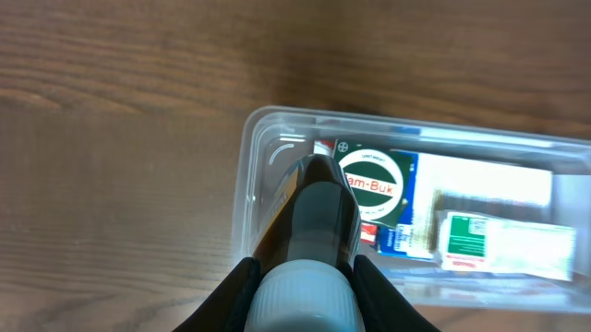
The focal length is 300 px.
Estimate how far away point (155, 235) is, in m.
0.295
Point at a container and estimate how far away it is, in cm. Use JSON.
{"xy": [532, 151], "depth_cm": 27.6}
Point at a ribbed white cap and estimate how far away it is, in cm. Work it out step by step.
Location: (305, 301)
Opposite edges: (255, 295), (354, 295)
Span in pixels = 354 − 255 = 99 px
Physical span ≈ 2.5 cm
Depth = focal length × physical span / span in pixels = 300 × 2.5 / 99 = 7.6 cm
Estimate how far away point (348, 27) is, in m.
0.316
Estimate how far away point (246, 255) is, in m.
0.302
